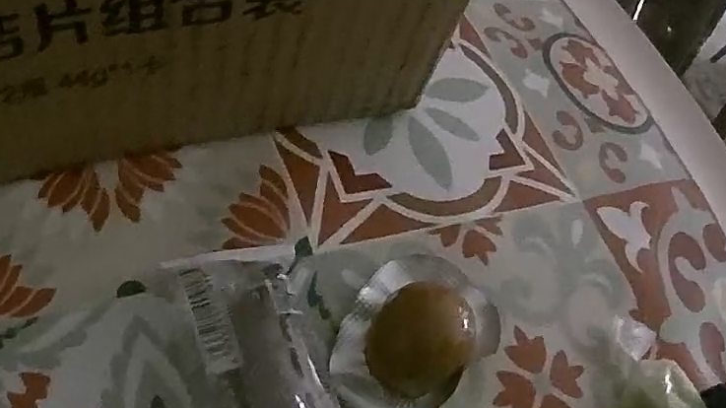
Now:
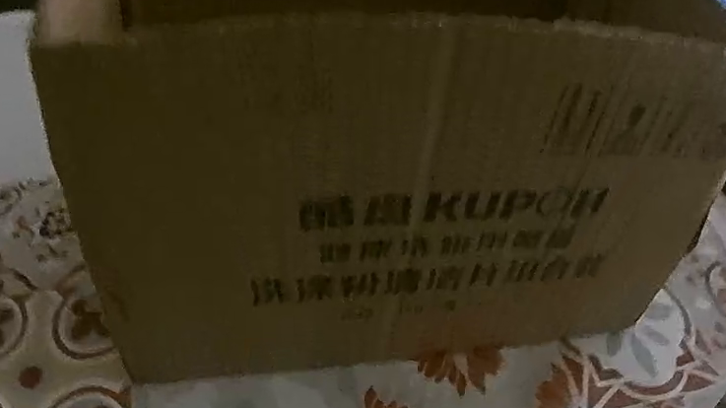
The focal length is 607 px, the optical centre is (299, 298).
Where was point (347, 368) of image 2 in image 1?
out of view
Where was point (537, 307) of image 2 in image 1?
[205, 76]
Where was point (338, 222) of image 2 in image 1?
out of view
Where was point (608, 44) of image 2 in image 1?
out of view
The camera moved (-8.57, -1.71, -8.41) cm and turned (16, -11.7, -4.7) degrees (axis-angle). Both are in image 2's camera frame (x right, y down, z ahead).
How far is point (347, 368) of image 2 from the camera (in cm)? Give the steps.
Same point in image 1: out of view, so can't triangulate
Estimated depth ≈ 24.6 cm
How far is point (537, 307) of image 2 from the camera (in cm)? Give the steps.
Same point in image 1: (205, 76)
Lens distortion: too large to triangulate
Estimated depth ≈ 23.0 cm
